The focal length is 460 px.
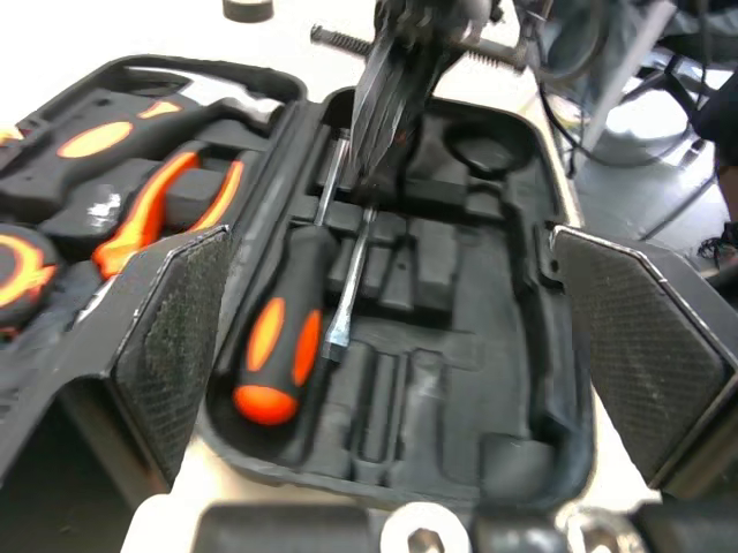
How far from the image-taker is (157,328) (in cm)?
6.4

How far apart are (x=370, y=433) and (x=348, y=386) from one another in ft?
0.066

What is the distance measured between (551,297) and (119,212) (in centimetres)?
20.1

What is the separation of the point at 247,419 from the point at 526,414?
10.9 cm

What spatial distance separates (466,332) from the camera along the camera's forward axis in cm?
20.7

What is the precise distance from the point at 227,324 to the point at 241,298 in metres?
0.012

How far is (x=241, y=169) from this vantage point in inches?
9.24

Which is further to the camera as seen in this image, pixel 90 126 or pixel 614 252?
pixel 90 126

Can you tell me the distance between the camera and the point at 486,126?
28.5 cm

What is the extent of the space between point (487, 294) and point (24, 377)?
196 millimetres

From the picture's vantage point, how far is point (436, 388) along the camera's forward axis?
186mm

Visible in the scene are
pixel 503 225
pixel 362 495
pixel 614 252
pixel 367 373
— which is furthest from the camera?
pixel 503 225

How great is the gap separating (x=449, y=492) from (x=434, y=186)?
15.9 centimetres

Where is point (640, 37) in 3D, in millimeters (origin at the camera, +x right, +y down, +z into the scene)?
(643, -560, 1047)

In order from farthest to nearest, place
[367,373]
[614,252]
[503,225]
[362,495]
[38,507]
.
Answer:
[503,225]
[367,373]
[362,495]
[614,252]
[38,507]

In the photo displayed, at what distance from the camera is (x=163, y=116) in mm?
247

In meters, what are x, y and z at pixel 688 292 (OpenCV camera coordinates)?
(0.047, 0.002, 0.065)

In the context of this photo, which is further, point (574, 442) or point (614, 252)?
point (574, 442)

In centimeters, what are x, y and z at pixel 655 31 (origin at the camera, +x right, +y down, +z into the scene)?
(67.4, -57.1, 104.1)

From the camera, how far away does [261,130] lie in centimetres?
26.6

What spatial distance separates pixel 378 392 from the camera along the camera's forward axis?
18.3cm

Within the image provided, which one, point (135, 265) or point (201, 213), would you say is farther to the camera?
point (201, 213)

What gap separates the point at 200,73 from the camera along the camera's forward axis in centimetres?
28.4
